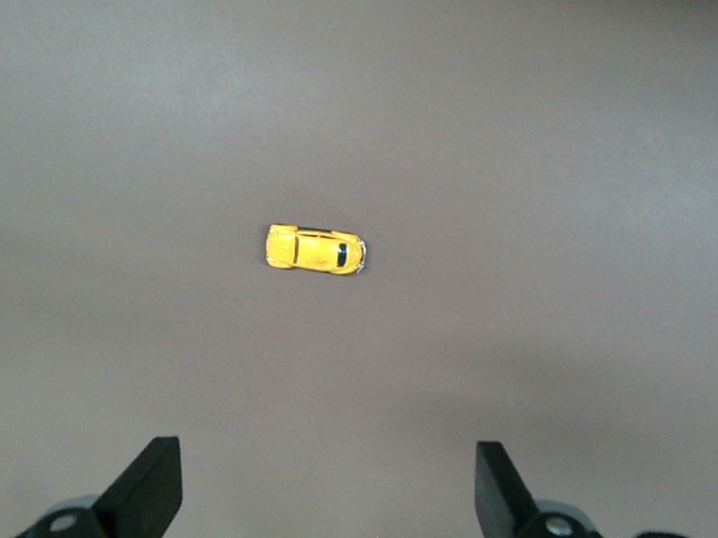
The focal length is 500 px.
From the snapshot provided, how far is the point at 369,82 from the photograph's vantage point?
54.8 centimetres

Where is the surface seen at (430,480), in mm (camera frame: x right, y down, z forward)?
(87, 257, 609)

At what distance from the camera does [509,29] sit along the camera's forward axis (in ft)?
1.756

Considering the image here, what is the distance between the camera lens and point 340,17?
0.540m

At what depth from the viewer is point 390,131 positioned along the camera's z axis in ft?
1.821

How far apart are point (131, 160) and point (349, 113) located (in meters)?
0.253

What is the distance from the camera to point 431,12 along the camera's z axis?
0.536 metres

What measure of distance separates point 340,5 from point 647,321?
0.494 meters

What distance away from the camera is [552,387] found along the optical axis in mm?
588

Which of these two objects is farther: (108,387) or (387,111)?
(108,387)

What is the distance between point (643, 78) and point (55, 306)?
718mm

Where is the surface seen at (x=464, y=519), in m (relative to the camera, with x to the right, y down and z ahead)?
(0.130, 0.308, 0.615)

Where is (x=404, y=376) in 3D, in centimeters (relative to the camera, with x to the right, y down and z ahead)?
(5.4, 12.6, 59.3)

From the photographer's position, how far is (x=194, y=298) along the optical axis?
1.934 ft

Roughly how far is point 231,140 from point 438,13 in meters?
0.264

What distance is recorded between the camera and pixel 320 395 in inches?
23.63

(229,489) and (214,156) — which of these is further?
(229,489)

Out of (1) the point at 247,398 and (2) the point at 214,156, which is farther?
(1) the point at 247,398

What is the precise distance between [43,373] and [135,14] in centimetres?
43.2

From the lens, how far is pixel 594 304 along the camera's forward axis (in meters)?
0.573

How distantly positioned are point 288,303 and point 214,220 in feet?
0.417
